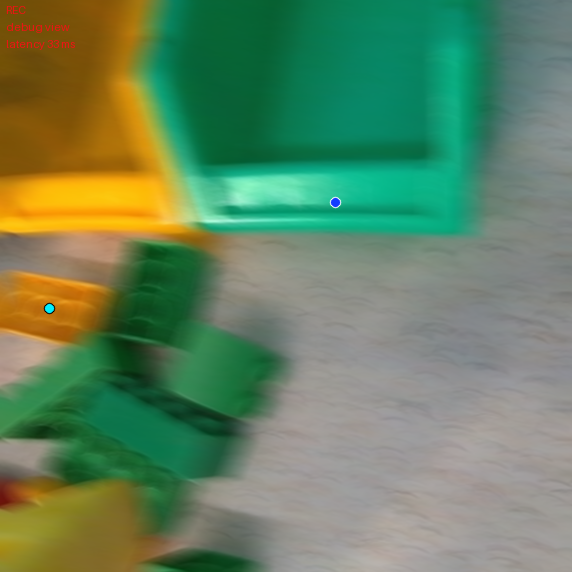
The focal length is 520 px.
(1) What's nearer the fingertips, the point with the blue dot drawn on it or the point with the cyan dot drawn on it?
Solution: Go with the point with the blue dot drawn on it.
